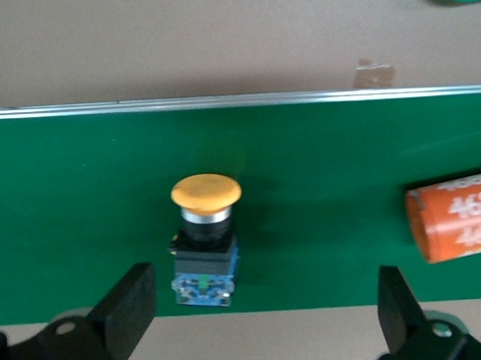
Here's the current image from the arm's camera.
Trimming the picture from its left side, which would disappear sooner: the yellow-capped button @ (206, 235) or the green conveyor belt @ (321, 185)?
the yellow-capped button
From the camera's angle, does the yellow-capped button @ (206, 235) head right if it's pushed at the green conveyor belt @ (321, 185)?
yes
